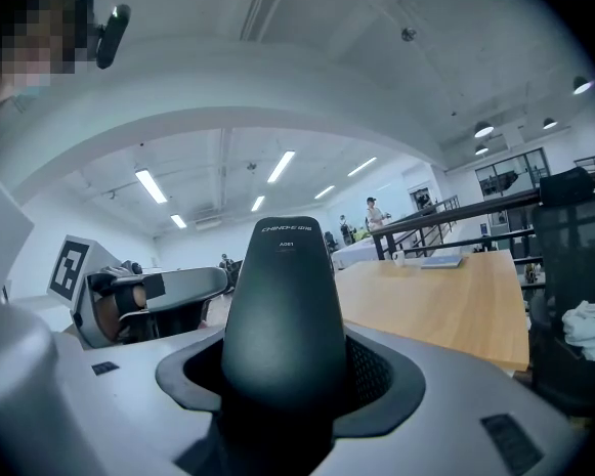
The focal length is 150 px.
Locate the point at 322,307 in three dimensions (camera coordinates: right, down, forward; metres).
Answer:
(0.015, 0.041, 0.086)

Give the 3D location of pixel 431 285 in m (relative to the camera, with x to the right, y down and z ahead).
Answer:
(0.612, 0.205, 0.562)

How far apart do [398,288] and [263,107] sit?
1467mm

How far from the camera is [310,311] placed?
0.276 feet

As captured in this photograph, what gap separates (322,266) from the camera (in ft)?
0.332

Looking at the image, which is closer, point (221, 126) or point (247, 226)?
point (221, 126)

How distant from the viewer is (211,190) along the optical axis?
4.201 m

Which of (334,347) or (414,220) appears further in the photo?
(414,220)

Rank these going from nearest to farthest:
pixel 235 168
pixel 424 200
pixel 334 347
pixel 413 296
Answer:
pixel 334 347 → pixel 413 296 → pixel 235 168 → pixel 424 200

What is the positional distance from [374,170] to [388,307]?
5.933m

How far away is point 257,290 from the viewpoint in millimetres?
90

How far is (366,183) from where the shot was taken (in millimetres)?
5441

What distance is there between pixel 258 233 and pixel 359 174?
6374 millimetres

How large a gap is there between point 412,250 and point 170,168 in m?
4.155

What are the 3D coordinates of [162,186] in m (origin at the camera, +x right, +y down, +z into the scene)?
(-3.223, -1.282, 2.918)

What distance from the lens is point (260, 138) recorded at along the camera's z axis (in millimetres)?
3056

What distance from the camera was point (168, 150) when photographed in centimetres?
209.7

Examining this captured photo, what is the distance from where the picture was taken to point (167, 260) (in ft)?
14.957

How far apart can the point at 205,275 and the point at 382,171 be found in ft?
20.482

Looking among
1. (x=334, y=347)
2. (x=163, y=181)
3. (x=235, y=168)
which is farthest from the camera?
(x=235, y=168)

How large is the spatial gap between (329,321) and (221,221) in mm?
6198

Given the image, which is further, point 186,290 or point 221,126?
point 221,126

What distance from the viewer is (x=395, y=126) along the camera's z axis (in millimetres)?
2103
